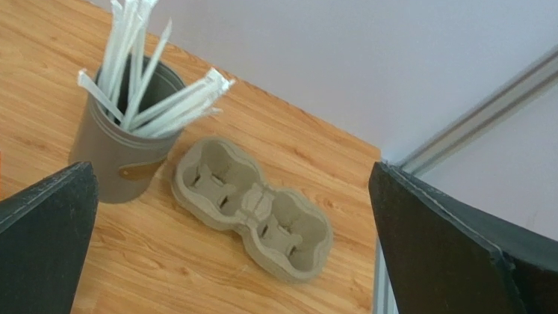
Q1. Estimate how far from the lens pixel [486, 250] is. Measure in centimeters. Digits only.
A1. 8.7

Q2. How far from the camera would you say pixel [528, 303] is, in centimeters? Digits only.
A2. 7.6

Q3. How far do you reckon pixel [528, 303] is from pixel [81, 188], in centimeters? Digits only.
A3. 10.8

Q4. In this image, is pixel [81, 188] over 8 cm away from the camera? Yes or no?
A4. Yes

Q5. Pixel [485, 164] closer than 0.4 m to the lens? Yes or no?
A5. No

